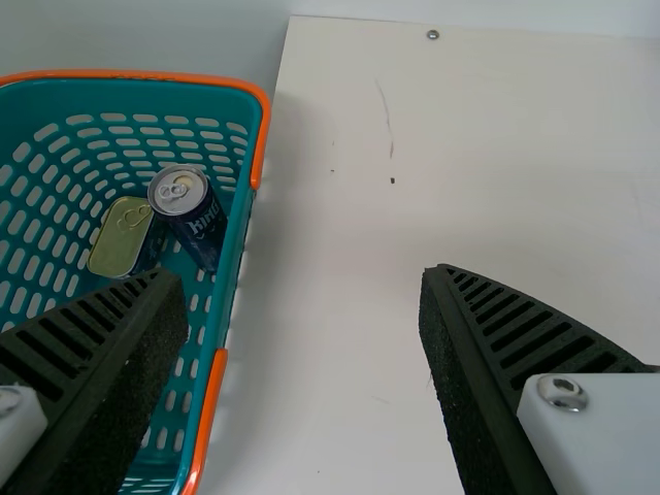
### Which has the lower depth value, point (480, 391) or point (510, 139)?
point (480, 391)

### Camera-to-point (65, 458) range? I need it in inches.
2.4

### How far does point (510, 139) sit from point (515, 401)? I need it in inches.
15.2

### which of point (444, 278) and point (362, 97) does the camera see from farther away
point (362, 97)

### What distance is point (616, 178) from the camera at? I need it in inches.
15.1

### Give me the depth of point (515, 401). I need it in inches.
2.8

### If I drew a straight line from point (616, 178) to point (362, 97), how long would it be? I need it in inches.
10.3

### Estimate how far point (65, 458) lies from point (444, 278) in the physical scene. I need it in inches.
3.5

